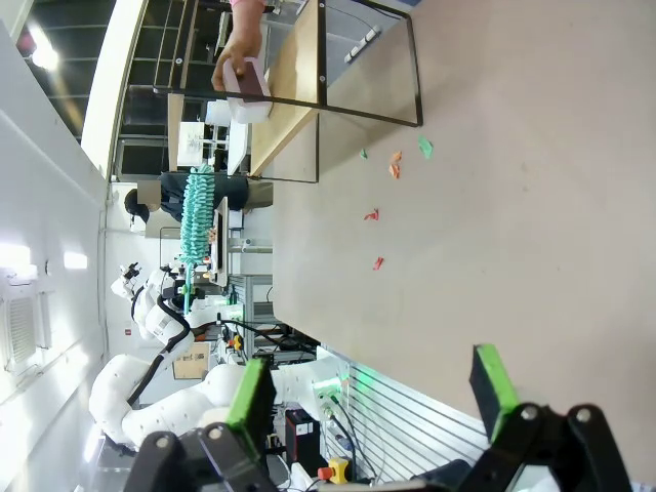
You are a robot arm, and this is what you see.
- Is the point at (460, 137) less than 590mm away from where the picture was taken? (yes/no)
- Yes
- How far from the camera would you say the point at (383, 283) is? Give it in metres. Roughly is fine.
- ~0.59m
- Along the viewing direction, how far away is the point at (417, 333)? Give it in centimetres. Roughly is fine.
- ~50cm
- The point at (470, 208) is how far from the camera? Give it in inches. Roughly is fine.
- ~16in
